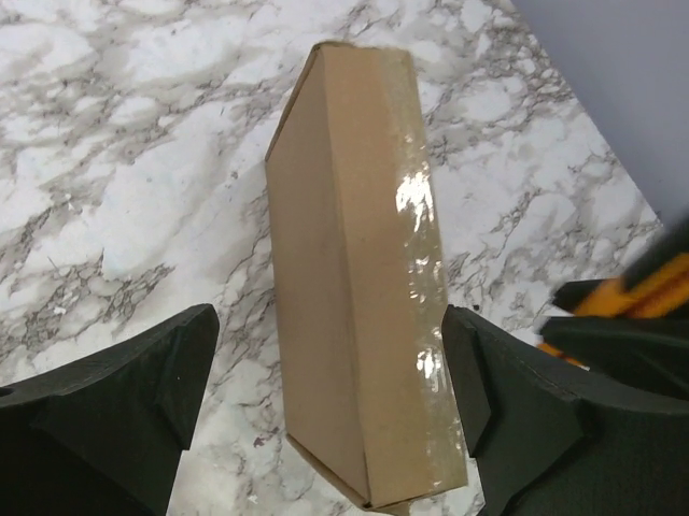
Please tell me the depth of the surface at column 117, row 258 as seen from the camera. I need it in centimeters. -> 35.6 centimetres
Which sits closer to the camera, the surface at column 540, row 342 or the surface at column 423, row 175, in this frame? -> the surface at column 540, row 342
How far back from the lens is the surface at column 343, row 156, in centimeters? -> 23.8 centimetres
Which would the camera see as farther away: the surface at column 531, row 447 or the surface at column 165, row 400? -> the surface at column 165, row 400
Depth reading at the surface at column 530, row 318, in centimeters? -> 49.0 centimetres
